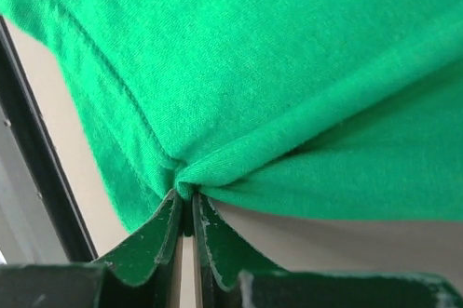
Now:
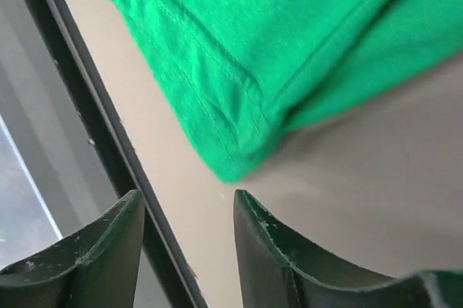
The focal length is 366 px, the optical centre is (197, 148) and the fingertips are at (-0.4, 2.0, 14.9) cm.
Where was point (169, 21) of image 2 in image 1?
[106, 91]
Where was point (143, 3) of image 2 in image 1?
[81, 61]
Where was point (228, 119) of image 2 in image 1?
[160, 197]
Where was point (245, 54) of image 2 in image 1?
[179, 153]
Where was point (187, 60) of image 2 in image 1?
[122, 133]
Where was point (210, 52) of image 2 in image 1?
[144, 138]
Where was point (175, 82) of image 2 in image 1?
[107, 143]
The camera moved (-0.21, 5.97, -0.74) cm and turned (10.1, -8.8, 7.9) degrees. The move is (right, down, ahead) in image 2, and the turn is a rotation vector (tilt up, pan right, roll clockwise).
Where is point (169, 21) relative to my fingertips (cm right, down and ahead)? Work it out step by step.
Match in image 1: (106, 91)
Lens distortion: small
Corrected for the turn = (106, 91) rotated by (-10.1, 8.8, -7.9) degrees = (162, 165)
Shift in y = 165 - 21 = 144 px
Pixels from centre = 165 - 148 = 17 px
Depth = (focal length × move down - pixels from centre × move ahead) / shift = (366 × 5.97 - 17 × (-0.74)) / 144 = (2185.02 - (-12.58)) / 144 = 2197.6 / 144 = 15.3 cm
Right of the camera = (x - centre x) × depth / focal length = (169 - 197) × 15.3 / 366 = -1.2 cm
Down from the camera = (y - centre y) × depth / focal length = (21 - 148) × 15.3 / 366 = -5.3 cm
Offset = (right, down, depth) - fingertips = (-1.2, -5.3, 15.3) - (-0.4, 2.0, 14.9) = (-0.8, -7.3, 0.4) cm
If I closed now, would that point be between the fingertips? no
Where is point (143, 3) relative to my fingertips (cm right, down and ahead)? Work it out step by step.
Match in image 1: (81, 61)
Lens distortion: small
Corrected for the turn = (81, 61) rotated by (-10.1, 8.8, -7.9) degrees = (136, 141)
Shift in y = 141 - 3 = 138 px
Pixels from centre = 141 - 148 = -7 px
Depth = (focal length × move down - pixels from centre × move ahead) / shift = (366 × 5.97 - (-7) × (-0.74)) / 138 = (2185.02 - 5.18) / 138 = 2179.84 / 138 = 15.8 cm
Right of the camera = (x - centre x) × depth / focal length = (143 - 197) × 15.8 / 366 = -2.3 cm
Down from the camera = (y - centre y) × depth / focal length = (3 - 148) × 15.8 / 366 = -6.3 cm
Offset = (right, down, depth) - fingertips = (-2.3, -6.3, 15.8) - (-0.4, 2.0, 14.9) = (-1.9, -8.3, 0.9) cm
If I closed now, would that point be between the fingertips? no
